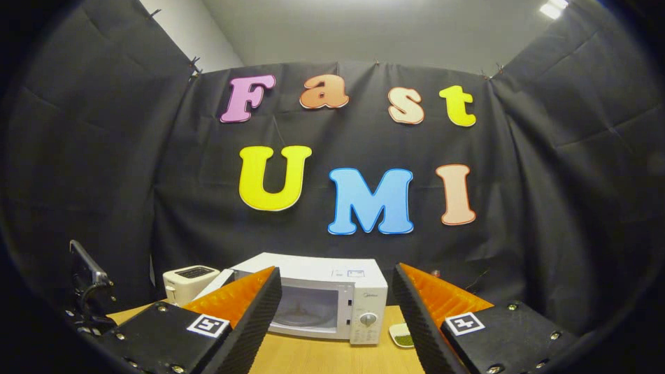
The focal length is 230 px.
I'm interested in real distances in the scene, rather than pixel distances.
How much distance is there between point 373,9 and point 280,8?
0.910 metres

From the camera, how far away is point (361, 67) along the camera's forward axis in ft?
3.493

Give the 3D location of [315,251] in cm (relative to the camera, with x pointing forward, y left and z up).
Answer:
(86.7, 6.7, -29.3)

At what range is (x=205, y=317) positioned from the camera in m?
0.071

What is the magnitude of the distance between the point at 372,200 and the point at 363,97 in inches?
22.48

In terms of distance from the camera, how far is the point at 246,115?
1.019m

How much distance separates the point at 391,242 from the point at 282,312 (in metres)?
0.514

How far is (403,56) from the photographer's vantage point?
207.3 cm

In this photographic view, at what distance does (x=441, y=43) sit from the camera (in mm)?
1698

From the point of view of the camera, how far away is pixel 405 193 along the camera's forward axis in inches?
35.50

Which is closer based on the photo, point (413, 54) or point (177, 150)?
point (177, 150)

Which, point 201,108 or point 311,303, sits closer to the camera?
point 311,303

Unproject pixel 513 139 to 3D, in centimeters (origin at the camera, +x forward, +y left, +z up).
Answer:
(83.7, -90.8, 25.5)

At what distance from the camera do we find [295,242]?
2.879 ft

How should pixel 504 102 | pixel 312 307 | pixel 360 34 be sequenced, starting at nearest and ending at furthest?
pixel 312 307 < pixel 504 102 < pixel 360 34

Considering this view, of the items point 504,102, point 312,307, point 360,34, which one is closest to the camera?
point 312,307

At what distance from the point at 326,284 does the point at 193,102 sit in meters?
1.279

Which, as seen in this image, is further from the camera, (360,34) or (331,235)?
(360,34)

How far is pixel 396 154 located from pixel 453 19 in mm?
1845

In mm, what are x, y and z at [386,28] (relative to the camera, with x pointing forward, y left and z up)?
(1690, -540, 1805)

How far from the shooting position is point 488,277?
0.749 metres

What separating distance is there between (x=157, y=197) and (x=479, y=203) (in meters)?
1.562

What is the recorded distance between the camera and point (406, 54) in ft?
6.657
